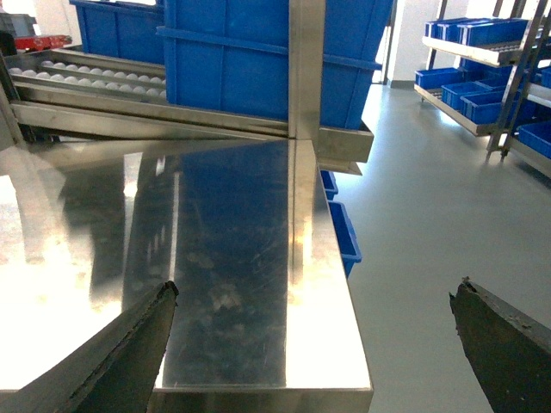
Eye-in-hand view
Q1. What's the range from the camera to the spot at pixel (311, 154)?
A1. Around 26.3 inches.

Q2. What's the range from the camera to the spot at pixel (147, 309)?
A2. Around 3.4 inches.

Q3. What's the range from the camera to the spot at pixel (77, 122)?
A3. Around 28.9 inches.

